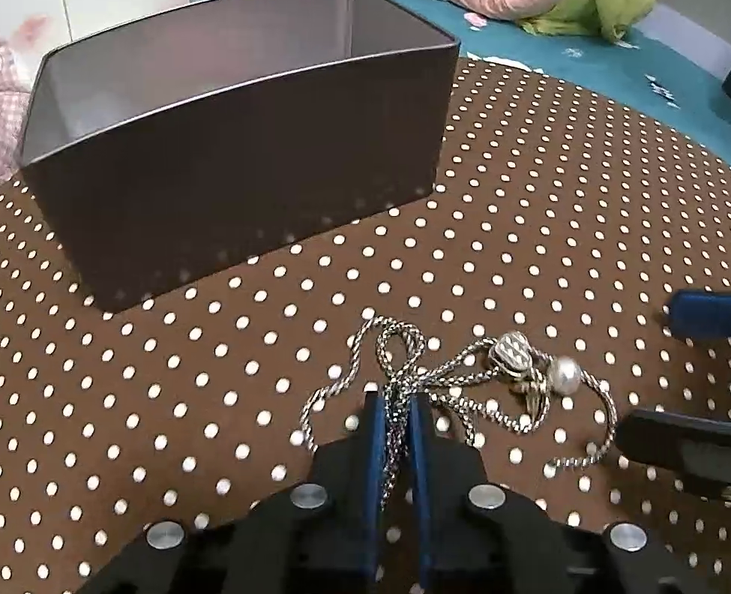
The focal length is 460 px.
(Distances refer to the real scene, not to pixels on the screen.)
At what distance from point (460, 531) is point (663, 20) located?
1.725 m

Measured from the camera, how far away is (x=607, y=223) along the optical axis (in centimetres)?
18.3

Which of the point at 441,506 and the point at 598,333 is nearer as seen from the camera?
the point at 441,506

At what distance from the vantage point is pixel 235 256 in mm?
157

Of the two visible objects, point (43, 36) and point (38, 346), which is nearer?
point (38, 346)

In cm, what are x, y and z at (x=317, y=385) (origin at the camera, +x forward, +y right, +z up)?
(13.5, -1.4, -2.6)

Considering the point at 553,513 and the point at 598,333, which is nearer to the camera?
the point at 553,513

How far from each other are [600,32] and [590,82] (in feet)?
1.242

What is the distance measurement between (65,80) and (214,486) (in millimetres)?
165

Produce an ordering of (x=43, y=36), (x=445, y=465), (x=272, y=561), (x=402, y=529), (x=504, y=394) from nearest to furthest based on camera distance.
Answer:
(x=272, y=561), (x=445, y=465), (x=402, y=529), (x=504, y=394), (x=43, y=36)

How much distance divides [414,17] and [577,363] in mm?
143

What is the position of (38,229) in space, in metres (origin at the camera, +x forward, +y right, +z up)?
(0.171, -0.150, 0.030)

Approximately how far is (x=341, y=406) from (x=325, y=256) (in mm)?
58

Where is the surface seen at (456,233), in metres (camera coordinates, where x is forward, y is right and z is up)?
(0.175, 0.035, 0.025)

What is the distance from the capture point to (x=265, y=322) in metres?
0.148

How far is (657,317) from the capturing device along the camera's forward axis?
154 millimetres

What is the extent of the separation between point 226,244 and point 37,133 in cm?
7.6

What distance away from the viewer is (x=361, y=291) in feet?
0.513

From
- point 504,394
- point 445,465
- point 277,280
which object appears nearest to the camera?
point 445,465

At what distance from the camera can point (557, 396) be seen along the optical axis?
135 mm

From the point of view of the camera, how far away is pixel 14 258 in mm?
159

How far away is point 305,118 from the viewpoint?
0.418 feet

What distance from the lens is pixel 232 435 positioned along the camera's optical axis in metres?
0.125
